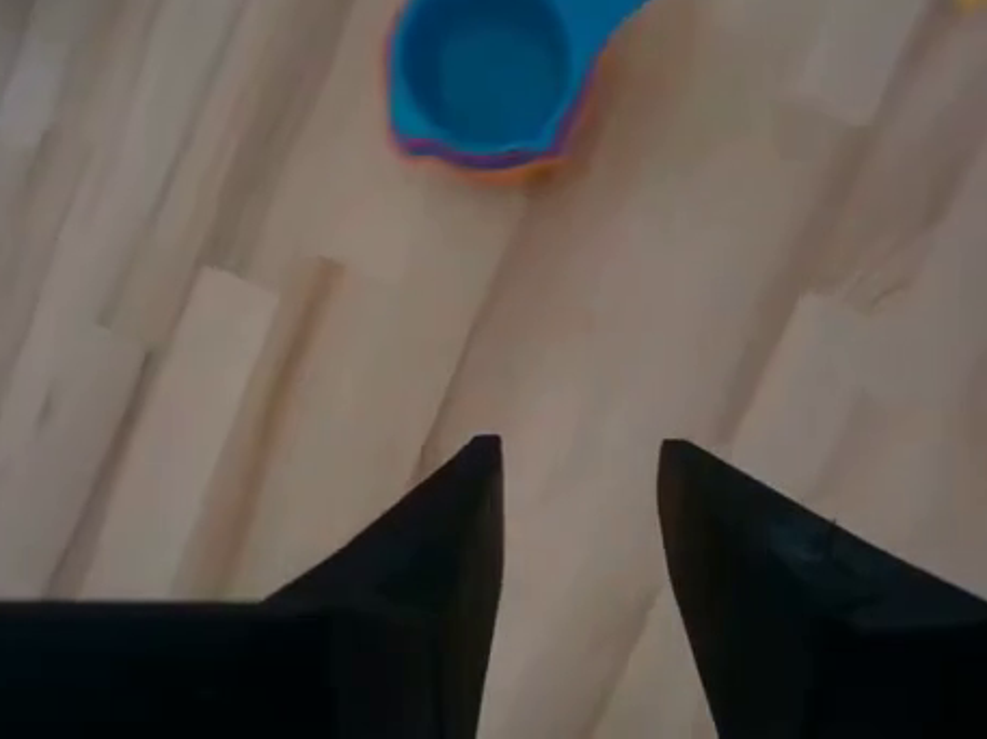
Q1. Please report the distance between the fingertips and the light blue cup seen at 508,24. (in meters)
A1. 0.230m

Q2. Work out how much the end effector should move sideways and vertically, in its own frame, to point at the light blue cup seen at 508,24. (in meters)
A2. left 0.019m, up 0.085m

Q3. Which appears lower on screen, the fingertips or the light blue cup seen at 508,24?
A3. the fingertips

